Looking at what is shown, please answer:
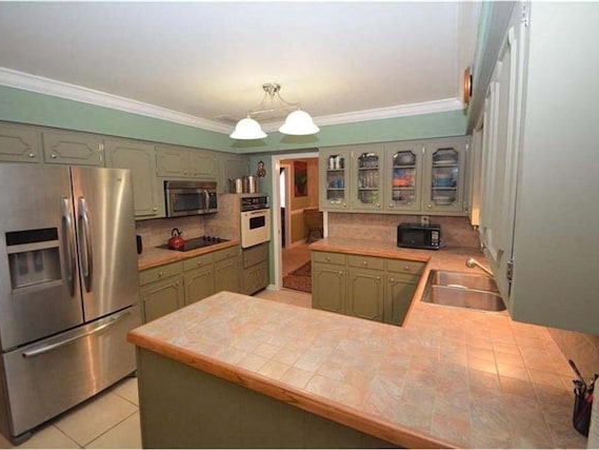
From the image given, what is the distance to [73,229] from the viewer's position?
83.3 inches

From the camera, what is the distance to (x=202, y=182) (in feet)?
12.3

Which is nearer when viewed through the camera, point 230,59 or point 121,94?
point 230,59

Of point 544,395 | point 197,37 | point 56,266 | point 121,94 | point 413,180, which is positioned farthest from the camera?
point 413,180

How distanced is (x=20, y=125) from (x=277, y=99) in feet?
6.78

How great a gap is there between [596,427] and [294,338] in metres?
0.98

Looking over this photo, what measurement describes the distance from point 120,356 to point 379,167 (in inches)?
123

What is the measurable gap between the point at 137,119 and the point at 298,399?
9.88 ft

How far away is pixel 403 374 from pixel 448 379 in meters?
0.16

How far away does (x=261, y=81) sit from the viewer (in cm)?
246

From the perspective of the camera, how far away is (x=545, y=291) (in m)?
0.75

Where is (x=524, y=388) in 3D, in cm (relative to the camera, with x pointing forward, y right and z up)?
(108, 79, -57)

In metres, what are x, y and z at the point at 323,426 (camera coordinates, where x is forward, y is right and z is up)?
(1.09, 0.09, -0.71)

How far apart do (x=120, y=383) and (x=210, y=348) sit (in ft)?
6.00

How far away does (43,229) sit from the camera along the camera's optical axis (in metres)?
1.99

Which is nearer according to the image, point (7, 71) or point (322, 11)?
point (322, 11)

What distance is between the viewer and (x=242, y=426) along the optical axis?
1259mm

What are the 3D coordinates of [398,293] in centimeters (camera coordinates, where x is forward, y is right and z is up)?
(313, 101, -70)

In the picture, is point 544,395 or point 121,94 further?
point 121,94

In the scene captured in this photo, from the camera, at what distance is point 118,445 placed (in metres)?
1.94

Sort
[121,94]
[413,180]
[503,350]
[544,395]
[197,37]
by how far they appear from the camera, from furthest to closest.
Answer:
[413,180] > [121,94] > [197,37] > [503,350] > [544,395]

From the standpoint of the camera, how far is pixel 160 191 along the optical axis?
3.30 m

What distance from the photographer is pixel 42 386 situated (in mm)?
2043
